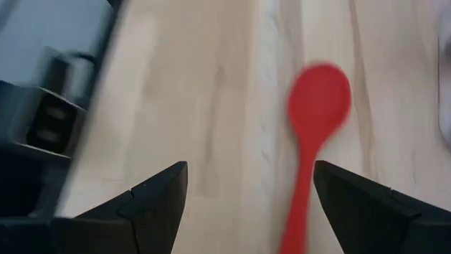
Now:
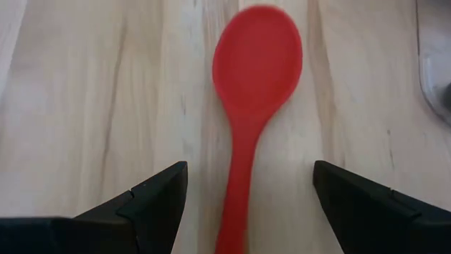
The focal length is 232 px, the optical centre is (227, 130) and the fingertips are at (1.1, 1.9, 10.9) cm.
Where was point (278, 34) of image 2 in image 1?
[334, 84]
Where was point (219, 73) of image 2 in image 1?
[290, 107]
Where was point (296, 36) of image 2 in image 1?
[346, 84]
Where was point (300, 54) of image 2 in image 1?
[349, 95]
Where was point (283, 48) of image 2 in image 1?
[338, 93]
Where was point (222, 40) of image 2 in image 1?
[294, 85]
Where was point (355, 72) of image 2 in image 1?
[389, 111]
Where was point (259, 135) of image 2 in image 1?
[319, 153]
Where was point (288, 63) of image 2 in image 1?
[340, 101]
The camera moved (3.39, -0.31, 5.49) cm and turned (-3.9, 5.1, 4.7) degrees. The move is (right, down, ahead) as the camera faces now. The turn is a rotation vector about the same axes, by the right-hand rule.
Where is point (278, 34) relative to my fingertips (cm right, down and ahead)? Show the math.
Same point in image 1: (334, 84)
Lens distortion: small
Without the rotation = (334, 84) rotated by (3.9, -5.1, -4.7) degrees = (307, 62)
Disparity in x = 307 - 278 = 29 px
Pixels from centre = 307 - 227 = 80 px
Depth = (focal length * move right - pixels from centre * move ahead) / disparity = (232 * 3.39 - 80 * 5.49) / 29 = (786.48 - 439.2) / 29 = 347.28 / 29 = 12.0 cm
Right of the camera = (x - centre x) * depth / focal length = (278 - 227) * 12.0 / 232 = 2.6 cm
Down from the camera = (y - centre y) * depth / focal length = (34 - 130) * 12.0 / 232 = -5.0 cm
From the fingertips = (right, down, depth) - fingertips = (2.6, -5.0, 12.0) - (1.1, 1.9, 10.9) = (1.5, -6.9, 1.1) cm
Between the fingers? no
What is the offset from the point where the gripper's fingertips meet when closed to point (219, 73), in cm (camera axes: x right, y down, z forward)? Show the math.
Same point in image 1: (290, 107)
Lens distortion: small
Without the rotation = (290, 107) rotated by (3.9, -5.1, -4.7) degrees = (266, 87)
Disparity in x = 266 - 219 = 47 px
Pixels from centre = 266 - 227 = 39 px
Depth = (focal length * move right - pixels from centre * move ahead) / disparity = (232 * 3.39 - 39 * 5.49) / 47 = (786.48 - 214.11) / 47 = 572.37 / 47 = 12.2 cm
Right of the camera = (x - centre x) * depth / focal length = (219 - 227) * 12.2 / 232 = -0.4 cm
Down from the camera = (y - centre y) * depth / focal length = (73 - 130) * 12.2 / 232 = -3.0 cm
From the fingertips = (right, down, depth) - fingertips = (-0.4, -3.0, 12.2) - (1.1, 1.9, 10.9) = (-1.5, -4.9, 1.3) cm
Between the fingers? no
